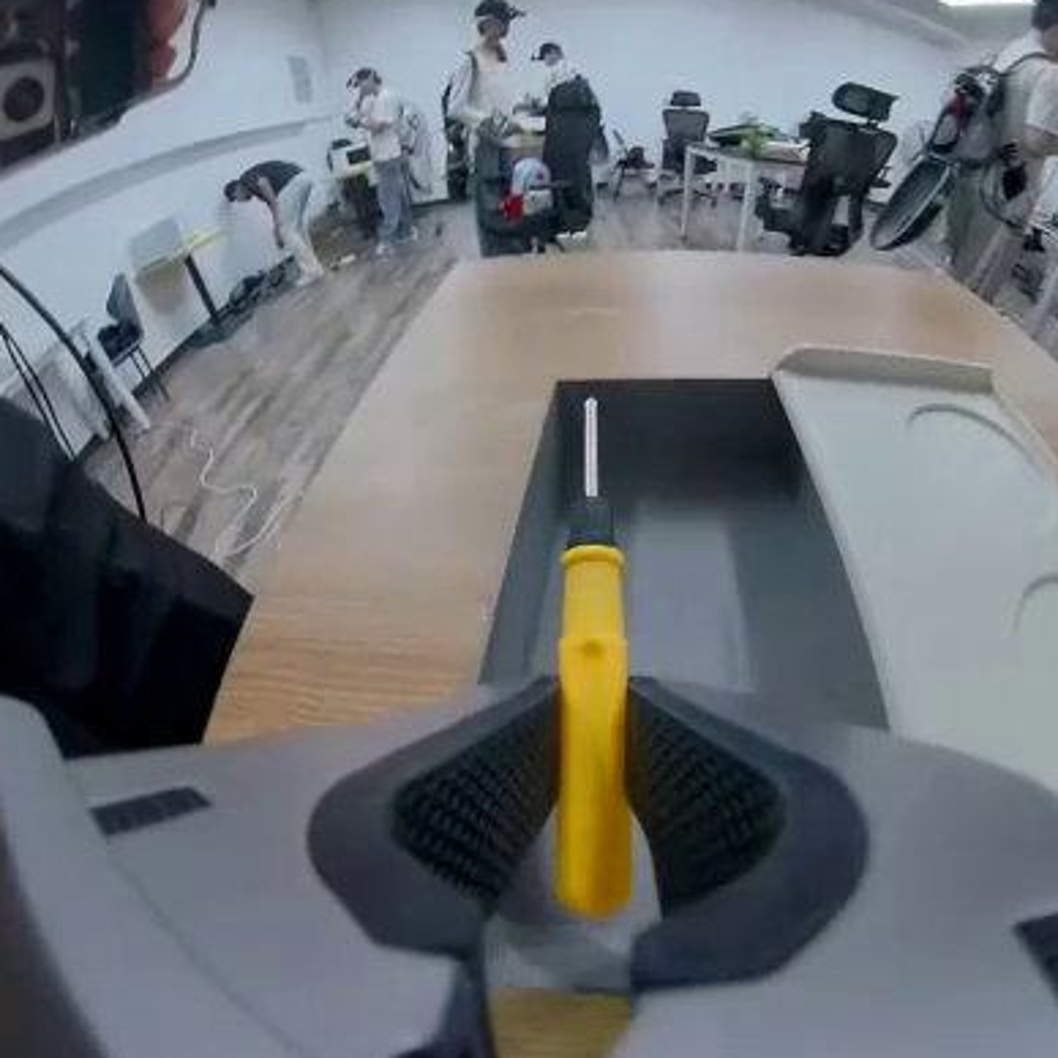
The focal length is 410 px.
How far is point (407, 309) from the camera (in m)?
2.361
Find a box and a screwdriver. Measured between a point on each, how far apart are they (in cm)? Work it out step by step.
Box: pixel (522, 541), depth ≈ 17.1 cm
Screwdriver: pixel (593, 669), depth ≈ 10.7 cm
Gap across the image ≈ 3.9 cm
Depth gap = 17.1 - 10.7 = 6.4 cm
Straight-line distance = sqrt(gap across the image^2 + depth gap^2) = sqrt(3.9^2 + 6.4^2) = 7.5 cm
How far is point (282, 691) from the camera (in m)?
0.166
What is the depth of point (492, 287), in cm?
48.2
